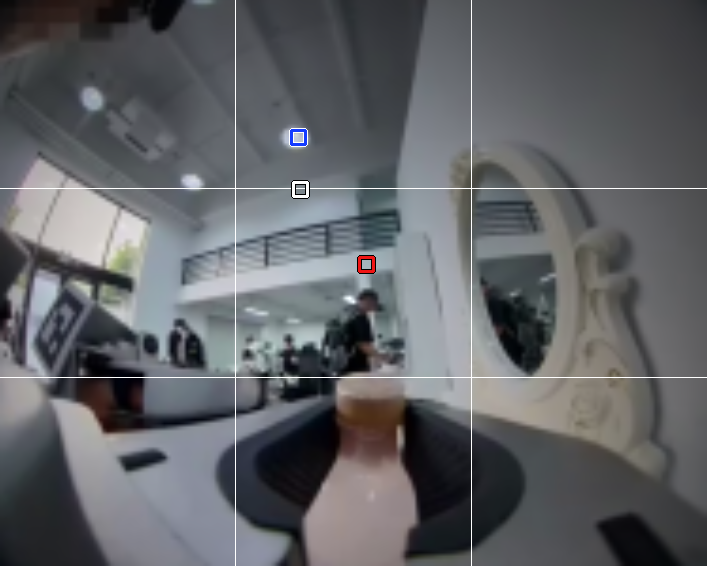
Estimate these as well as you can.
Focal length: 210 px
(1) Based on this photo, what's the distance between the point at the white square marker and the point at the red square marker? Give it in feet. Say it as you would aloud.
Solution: Nine feet.
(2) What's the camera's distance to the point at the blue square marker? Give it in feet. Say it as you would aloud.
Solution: Twelve feet.
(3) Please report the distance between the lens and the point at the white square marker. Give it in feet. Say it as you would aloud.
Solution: Sixteen feet.
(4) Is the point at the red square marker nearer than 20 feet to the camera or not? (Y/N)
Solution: Y.
